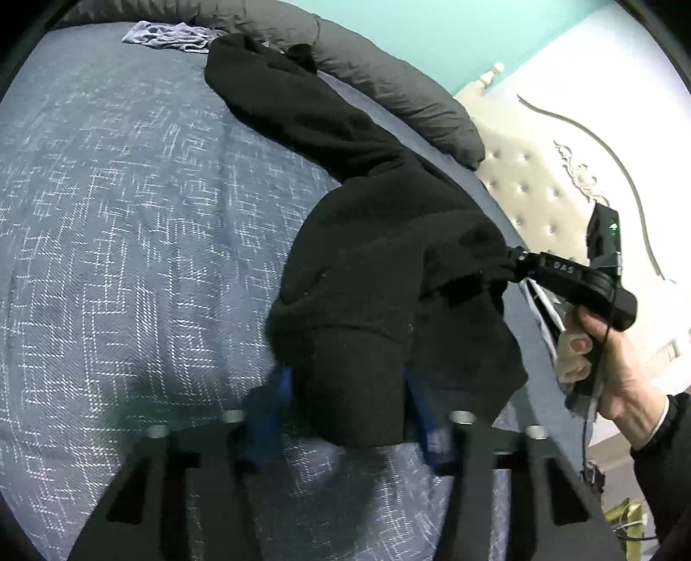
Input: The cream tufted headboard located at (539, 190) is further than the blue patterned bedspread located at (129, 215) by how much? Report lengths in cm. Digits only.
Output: 66.0
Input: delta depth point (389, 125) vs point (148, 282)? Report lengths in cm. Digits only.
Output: 52.1
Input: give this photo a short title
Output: black garment on a bed
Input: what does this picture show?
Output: a black piece of clothing lies on a blue patterned bedspread while a hand at the right holds a black gripper against it.
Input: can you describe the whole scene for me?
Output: a dark garment is spread across a bed with a blue and white patterned cover, and a person's hand on the right holds a black gripper device touching it. the jaws of another gripper are blurry in the foreground. behind the bed there's a cream tufted headboard, a rolled dark grey puffy cover and a pale teal wall.
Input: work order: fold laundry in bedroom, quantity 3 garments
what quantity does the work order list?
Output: 3 garments
